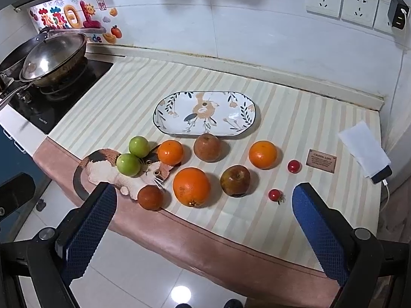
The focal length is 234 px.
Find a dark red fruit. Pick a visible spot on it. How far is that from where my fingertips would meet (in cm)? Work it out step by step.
Where the fingertips would meet: pixel (205, 184), depth ≈ 12.9 cm
Dark red fruit: pixel (151, 197), depth ≈ 46.1 cm
Forward = object depth − fingertip depth = 46.1 − 12.9 = 33.2 cm
Right of the fingertips ≈ -11.1 cm
Down from the fingertips ≈ 12.5 cm
Straight-line distance = √(forward² + right² + down²) = √(33.2² + (-11.1)² + 12.5²) = 37.2 cm
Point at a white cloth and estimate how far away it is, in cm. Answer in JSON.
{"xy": [365, 152], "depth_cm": 48.0}
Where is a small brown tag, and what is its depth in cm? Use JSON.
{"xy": [320, 160], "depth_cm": 50.6}
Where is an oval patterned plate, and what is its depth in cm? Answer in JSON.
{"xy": [205, 112], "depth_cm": 64.9}
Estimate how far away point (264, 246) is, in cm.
40.1
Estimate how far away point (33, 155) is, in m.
0.637
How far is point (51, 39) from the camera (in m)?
0.743
